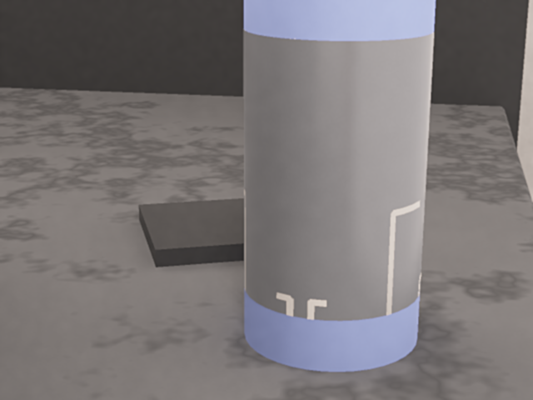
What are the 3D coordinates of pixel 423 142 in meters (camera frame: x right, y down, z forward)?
(0.042, -0.015, 0.259)

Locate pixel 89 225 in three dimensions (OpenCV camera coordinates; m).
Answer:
(-0.071, 0.010, 0.384)

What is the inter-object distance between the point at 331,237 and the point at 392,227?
0.056ft

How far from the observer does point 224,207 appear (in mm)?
386

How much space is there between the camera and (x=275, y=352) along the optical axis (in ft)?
0.879

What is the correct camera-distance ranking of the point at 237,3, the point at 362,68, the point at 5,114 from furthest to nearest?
the point at 237,3 → the point at 5,114 → the point at 362,68

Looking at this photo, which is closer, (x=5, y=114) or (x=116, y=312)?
(x=116, y=312)

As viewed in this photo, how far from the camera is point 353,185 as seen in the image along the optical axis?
24.8 centimetres

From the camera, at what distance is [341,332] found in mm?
259

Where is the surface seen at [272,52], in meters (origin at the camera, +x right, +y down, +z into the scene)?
(0.002, -0.037, 0.245)

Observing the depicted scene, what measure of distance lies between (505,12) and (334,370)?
15.95 inches

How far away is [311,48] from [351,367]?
87 millimetres

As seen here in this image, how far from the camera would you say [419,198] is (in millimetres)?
262

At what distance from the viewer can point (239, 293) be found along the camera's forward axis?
1.038 feet

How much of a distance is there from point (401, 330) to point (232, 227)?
11.0 centimetres

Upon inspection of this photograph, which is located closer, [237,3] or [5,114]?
[5,114]

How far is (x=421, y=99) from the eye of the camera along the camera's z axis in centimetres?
25.3

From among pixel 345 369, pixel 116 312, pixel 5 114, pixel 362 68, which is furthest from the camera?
pixel 5 114

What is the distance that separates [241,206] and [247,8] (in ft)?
0.475

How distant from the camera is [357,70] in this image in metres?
0.239

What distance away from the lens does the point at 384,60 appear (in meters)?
0.240

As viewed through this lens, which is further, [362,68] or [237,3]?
[237,3]

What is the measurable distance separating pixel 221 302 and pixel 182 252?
37mm
